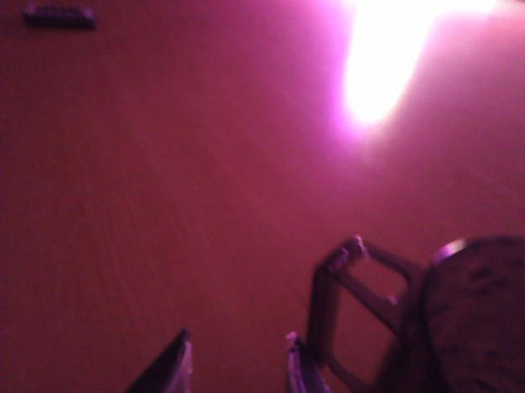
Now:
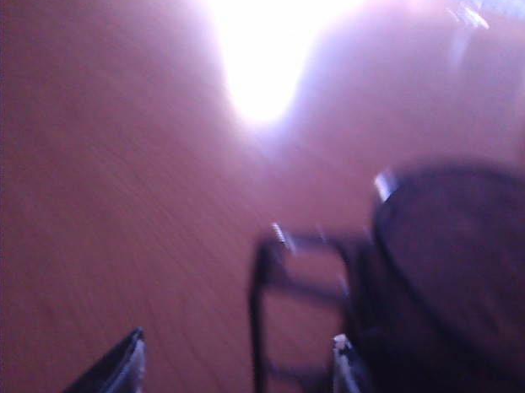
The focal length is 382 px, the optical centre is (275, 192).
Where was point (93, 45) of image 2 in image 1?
[260, 58]
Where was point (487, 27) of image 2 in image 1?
out of view
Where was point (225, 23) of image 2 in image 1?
[369, 39]
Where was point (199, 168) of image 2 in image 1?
[385, 186]
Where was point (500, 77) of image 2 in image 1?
out of view
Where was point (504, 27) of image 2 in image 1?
out of view
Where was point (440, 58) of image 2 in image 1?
out of view
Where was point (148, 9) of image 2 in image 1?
[296, 23]
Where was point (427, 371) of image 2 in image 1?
out of view
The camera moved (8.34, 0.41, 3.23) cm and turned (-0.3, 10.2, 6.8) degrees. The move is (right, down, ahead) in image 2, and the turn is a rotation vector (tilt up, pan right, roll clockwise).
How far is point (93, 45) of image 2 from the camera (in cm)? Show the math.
Same point in image 1: (260, 58)
Lens distortion: small
With the camera's turn undone = (260, 58) rotated by (0.3, -10.2, -6.8) degrees = (174, 59)
Parallax in x = 174 - 93 = 81 px
Pixels from centre = 174 - 275 = -101 px
Depth = (focal length × move right - pixels from centre × move ahead) / parallax = (382 × 8.34 - (-101) × 3.23) / 81 = (3185.88 - (-326.23)) / 81 = 3512.11 / 81 = 43.4 cm
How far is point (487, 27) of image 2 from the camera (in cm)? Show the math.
Same point in image 1: out of view, so can't triangulate
Depth ≈ 80.2 cm
